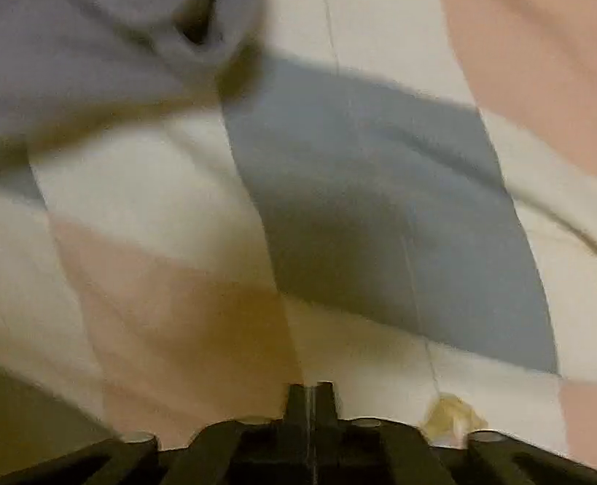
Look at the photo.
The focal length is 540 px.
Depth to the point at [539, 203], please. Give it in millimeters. It's roughly 238 mm from the lens.
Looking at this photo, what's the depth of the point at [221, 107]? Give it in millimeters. Estimated at 256 mm.
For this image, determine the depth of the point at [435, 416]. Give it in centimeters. About 24.8 cm.
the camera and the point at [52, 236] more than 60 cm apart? no
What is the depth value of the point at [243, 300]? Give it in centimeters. The point at [243, 300] sits about 25.9 cm away.
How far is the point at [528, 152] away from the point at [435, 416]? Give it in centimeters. Roughly 13.3 cm in a straight line.
